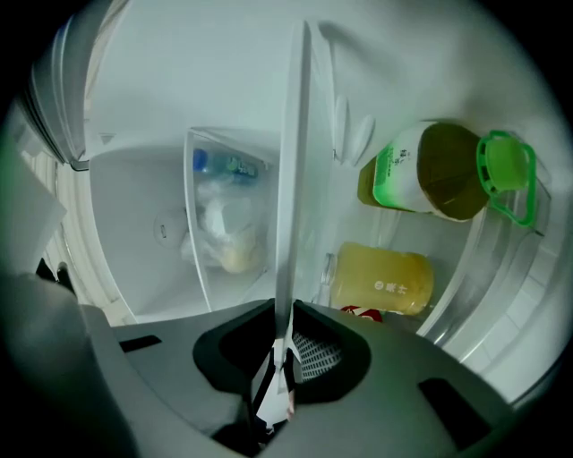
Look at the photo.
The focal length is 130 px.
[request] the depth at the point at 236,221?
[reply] 31.5 cm.
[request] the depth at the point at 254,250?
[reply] 41.7 cm.
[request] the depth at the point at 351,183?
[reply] 33.2 cm.
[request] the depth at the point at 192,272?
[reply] 40.1 cm.
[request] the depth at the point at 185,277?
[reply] 38.0 cm.
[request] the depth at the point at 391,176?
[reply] 11.4 cm.
